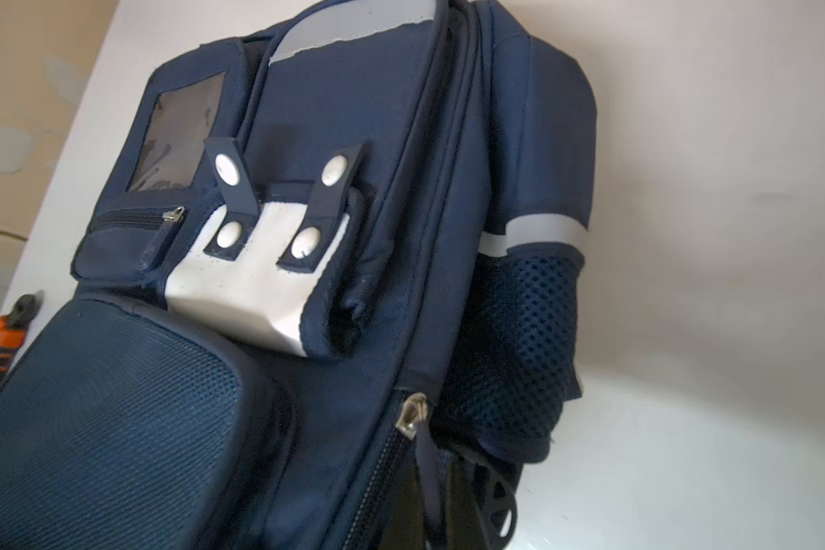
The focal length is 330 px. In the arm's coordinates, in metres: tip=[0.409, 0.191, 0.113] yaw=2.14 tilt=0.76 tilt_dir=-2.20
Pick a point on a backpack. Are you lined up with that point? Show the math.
Backpack: at (277, 412)
Going straight down, the gripper lands at: (488, 435)
Gap right in the image ~ -0.050 m
Gap up in the image ~ 0.017 m
Image right, in the arm's axes = (cos(yaw), sin(yaw)) = (cos(2.14), sin(2.14)) = (-0.539, 0.842)
Image up, in the arm's axes = (-sin(yaw), cos(yaw)) = (-0.842, -0.539)
Move = gap right * image right + gap up * image up = -0.050 * (-0.539, 0.842) + 0.017 * (-0.842, -0.539) = (0.013, -0.051) m
Goal = tip + move = (0.409, 0.191) + (0.013, -0.051) = (0.422, 0.140) m
Length of the move = sqrt(0.013**2 + (-0.051)**2) = 0.053 m
Lined up (within 0.02 m)? 0.053 >= 0.02, so no
